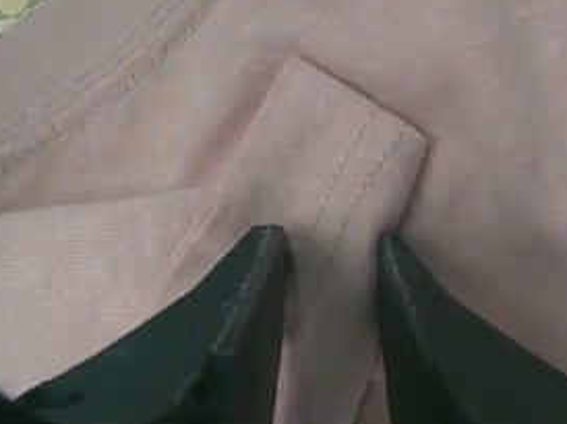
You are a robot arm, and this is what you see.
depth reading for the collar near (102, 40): 16.8 centimeters
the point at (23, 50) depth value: 17.5 centimeters
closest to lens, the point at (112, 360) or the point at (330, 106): The point at (112, 360)
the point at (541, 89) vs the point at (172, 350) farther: The point at (541, 89)
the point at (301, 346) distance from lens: 15.1 centimeters
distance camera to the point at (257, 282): 11.4 centimeters
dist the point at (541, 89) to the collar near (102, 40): 8.9 centimeters
